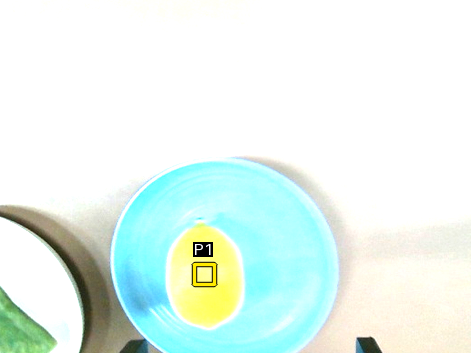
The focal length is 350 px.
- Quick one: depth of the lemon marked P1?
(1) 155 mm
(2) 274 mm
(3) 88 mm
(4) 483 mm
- 2
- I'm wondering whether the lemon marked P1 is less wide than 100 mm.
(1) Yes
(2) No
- 1
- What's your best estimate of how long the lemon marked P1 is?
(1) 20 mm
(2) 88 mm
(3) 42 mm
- 2
